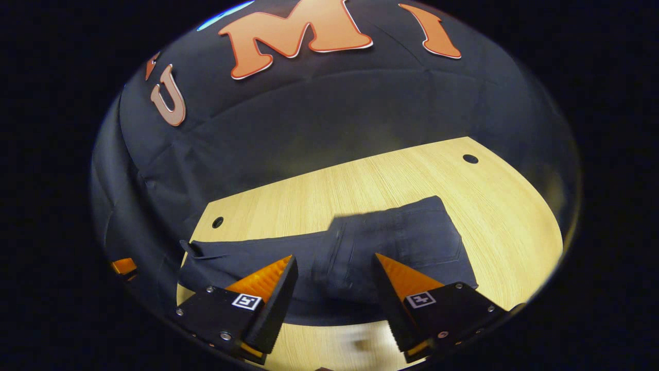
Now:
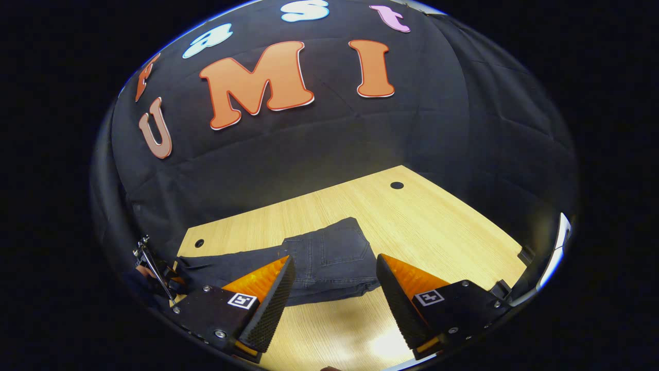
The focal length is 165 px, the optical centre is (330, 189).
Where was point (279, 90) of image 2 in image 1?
[325, 32]
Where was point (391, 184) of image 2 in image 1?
[464, 157]
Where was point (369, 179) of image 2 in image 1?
[436, 148]
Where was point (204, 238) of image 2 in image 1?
[224, 215]
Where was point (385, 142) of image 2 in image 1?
[454, 107]
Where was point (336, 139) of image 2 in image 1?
[401, 92]
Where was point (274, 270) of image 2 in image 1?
on the gripper
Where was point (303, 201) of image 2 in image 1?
[355, 170]
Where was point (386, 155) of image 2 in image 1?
[454, 123]
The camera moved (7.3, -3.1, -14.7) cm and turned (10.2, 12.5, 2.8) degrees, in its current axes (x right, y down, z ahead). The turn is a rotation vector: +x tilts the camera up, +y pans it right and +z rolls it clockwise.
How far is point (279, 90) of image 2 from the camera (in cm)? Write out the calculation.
In image 1: (325, 32)
Lens distortion: too large to triangulate
Depth ≈ 41.1 cm
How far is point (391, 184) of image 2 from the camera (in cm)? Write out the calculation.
In image 1: (464, 157)
Lens distortion: too large to triangulate
Depth ≈ 65.5 cm
